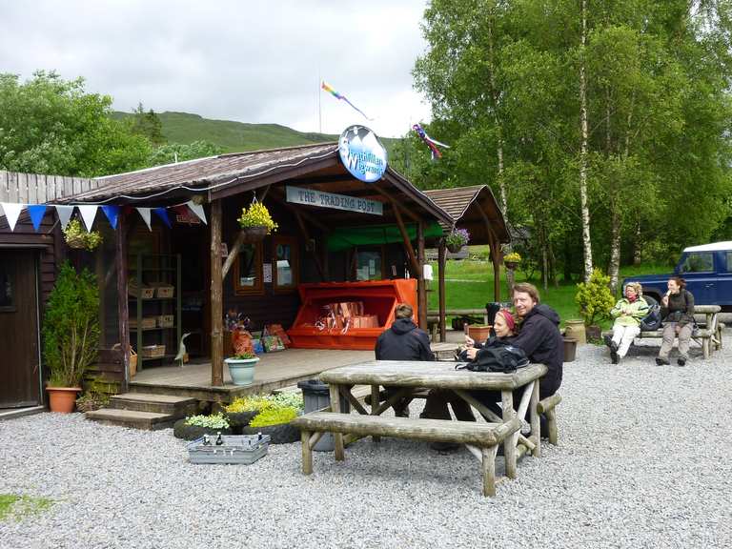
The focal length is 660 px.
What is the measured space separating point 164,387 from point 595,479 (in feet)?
16.1

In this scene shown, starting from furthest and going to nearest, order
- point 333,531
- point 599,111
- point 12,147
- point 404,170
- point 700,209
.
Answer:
point 404,170, point 12,147, point 700,209, point 599,111, point 333,531

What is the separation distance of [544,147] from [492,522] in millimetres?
16583

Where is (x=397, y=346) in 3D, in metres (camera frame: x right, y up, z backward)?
(0.31, -0.69, -6.35)

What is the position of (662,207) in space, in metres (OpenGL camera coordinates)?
(8.23, 1.86, -18.34)

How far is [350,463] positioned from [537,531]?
206cm

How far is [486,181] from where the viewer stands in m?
22.4

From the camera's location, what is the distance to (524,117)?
737 inches

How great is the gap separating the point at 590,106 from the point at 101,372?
48.8 feet

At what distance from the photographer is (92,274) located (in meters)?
8.32

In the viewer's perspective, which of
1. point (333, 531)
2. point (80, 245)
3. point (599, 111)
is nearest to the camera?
point (333, 531)

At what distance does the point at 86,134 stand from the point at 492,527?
35314 millimetres

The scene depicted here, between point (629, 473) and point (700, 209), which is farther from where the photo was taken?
point (700, 209)

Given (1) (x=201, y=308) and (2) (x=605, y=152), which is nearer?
(1) (x=201, y=308)

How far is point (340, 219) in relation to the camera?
12742 millimetres

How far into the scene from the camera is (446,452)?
19.2ft

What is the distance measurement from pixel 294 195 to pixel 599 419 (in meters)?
4.86

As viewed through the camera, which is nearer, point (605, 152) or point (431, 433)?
point (431, 433)

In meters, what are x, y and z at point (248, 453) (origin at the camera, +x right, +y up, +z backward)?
(-1.03, -1.56, -5.78)

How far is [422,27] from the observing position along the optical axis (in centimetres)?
2331

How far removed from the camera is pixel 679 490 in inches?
185

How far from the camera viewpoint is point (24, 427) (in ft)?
24.5

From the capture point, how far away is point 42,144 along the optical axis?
31.6 m
